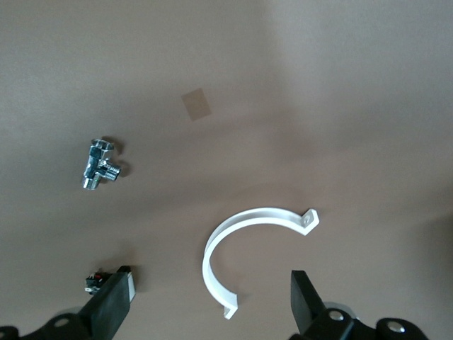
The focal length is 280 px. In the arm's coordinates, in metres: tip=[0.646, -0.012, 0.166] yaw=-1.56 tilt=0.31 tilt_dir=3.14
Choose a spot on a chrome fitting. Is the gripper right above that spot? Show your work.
Chrome fitting: pixel (98, 164)
Where the gripper would land: (220, 168)
Offset right in the picture ≈ -0.137 m
Offset up in the picture ≈ 0.011 m
Picture right, in the arm's axes = (cos(yaw), sin(yaw)) = (cos(-1.56), sin(-1.56)) = (0.011, -1.000)
Picture up, in the arm's axes = (-sin(yaw), cos(yaw)) = (1.000, 0.011)
Move = offset right × picture right + offset up × picture up = -0.137 × (0.011, -1.000) + 0.011 × (1.000, 0.011) = (0.009, 0.137) m
New position = tip + move = (0.646, -0.012) + (0.009, 0.137) = (0.655, 0.125) m
Length of the move = √(0.009² + 0.137²) = 0.137 m
Lined up (within 0.02 m)? 0.137 ≥ 0.02, so no
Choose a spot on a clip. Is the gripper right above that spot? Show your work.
Clip: pixel (248, 216)
Where the gripper would land: (220, 168)
Offset right in the picture ≈ 0.032 m
Offset up in the picture ≈ -0.061 m
Picture right, in the arm's axes = (cos(yaw), sin(yaw)) = (cos(-1.56), sin(-1.56)) = (0.011, -1.000)
Picture up, in the arm's axes = (-sin(yaw), cos(yaw)) = (1.000, 0.011)
Move = offset right × picture right + offset up × picture up = 0.032 × (0.011, -1.000) + (-0.061) × (1.000, 0.011) = (-0.061, -0.033) m
New position = tip + move = (0.646, -0.012) + (-0.061, -0.033) = (0.585, -0.045) m
Length of the move = √((-0.061)² + (-0.033)²) = 0.069 m
Lined up (within 0.02 m)? 0.069 ≥ 0.02, so no
